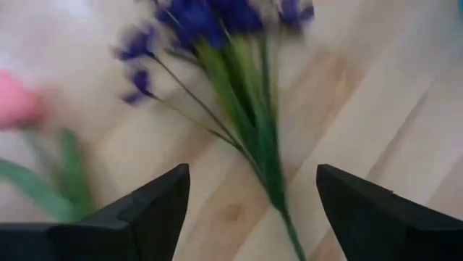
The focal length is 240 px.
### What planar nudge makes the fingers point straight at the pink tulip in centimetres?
left: 17.1 centimeters and up: 1.3 centimeters

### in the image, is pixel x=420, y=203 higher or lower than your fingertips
lower

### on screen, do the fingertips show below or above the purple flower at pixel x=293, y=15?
below

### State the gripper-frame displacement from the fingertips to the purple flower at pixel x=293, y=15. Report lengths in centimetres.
right: 3.5 centimeters, up: 7.8 centimeters and forward: 10.1 centimeters

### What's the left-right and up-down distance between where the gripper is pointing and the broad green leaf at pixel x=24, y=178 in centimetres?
left: 17.1 centimeters and down: 3.9 centimeters

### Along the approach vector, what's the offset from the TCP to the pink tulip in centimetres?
7.4 centimeters

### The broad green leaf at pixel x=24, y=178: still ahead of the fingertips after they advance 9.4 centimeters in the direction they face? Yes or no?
no

